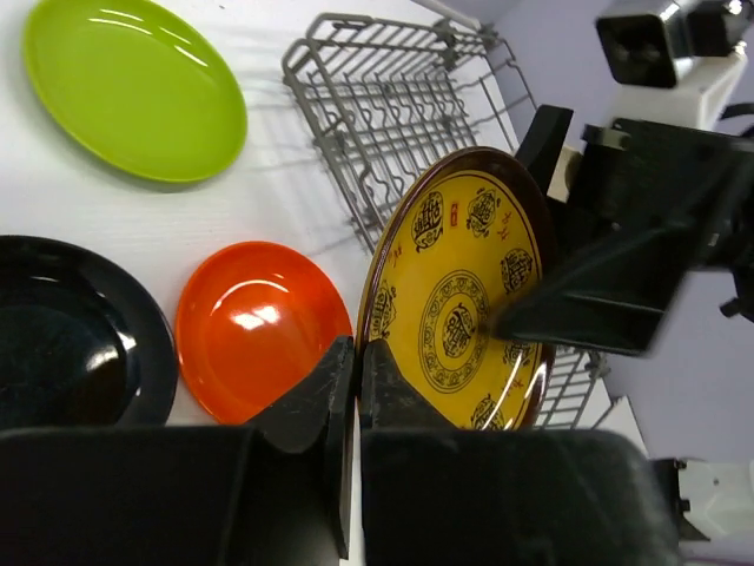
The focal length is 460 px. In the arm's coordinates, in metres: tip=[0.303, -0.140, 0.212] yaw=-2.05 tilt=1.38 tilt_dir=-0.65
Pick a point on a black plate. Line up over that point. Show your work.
Black plate: at (87, 353)
Where the gripper would land: (362, 339)
Error right in the picture ≈ -0.046 m
Error up in the picture ≈ 0.030 m (measured parallel to the ground, though from here the point appears below the landing spot)
Picture right, in the arm's axes = (cos(yaw), sin(yaw)) = (cos(-2.05), sin(-2.05)) = (-0.461, -0.887)
Picture up, in the arm's axes = (-sin(yaw), cos(yaw)) = (0.887, -0.461)
Move = error right × picture right + error up × picture up = -0.046 × (-0.461, -0.887) + 0.030 × (0.887, -0.461) = (0.048, 0.027) m
New position = tip + move = (0.303, -0.140) + (0.048, 0.027) = (0.351, -0.113) m
Distance to move = √(0.048² + 0.027²) = 0.055 m
Lined up already (within 0.02 m)? 0.055 ≥ 0.02, so no
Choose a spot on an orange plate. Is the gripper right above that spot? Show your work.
Orange plate: at (260, 317)
Where the gripper would land: (362, 339)
Error right in the picture ≈ 0.062 m (measured parallel to the ground, though from here the point appears left of the landing spot)
Error up in the picture ≈ 0.080 m
Picture right, in the arm's axes = (cos(yaw), sin(yaw)) = (cos(-2.05), sin(-2.05)) = (-0.461, -0.887)
Picture up, in the arm's axes = (-sin(yaw), cos(yaw)) = (0.887, -0.461)
Move = error right × picture right + error up × picture up = 0.062 × (-0.461, -0.887) + 0.080 × (0.887, -0.461) = (0.042, -0.092) m
New position = tip + move = (0.303, -0.140) + (0.042, -0.092) = (0.345, -0.232) m
Distance to move = √(0.042² + (-0.092)²) = 0.101 m
Lined up (within 0.02 m)? 0.101 ≥ 0.02, so no
